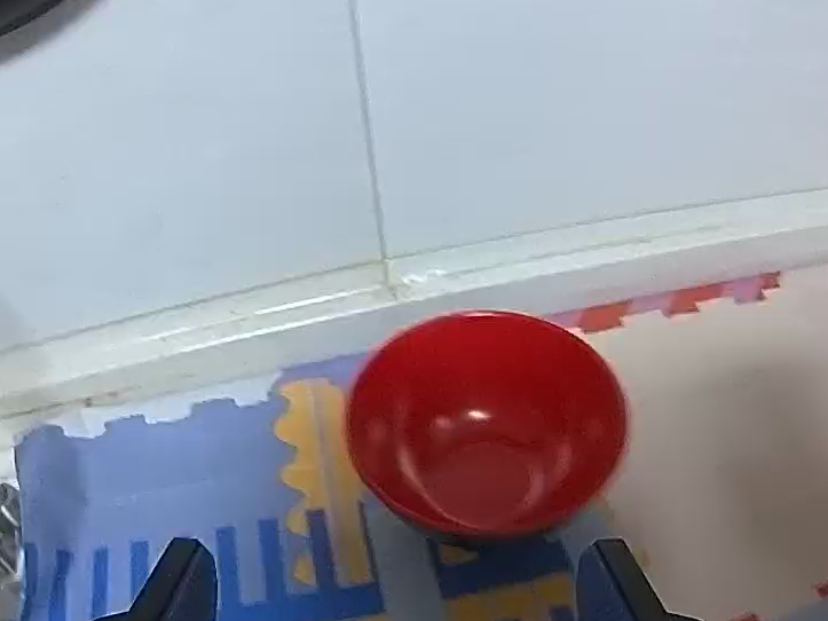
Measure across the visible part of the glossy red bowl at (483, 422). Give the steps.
Real size ≈ 11.8 cm
Edges: (347, 426), (627, 426)
Apparent size = 627 - 347 = 280 px
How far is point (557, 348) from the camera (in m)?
0.317
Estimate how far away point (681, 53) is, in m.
0.310
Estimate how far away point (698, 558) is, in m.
0.297
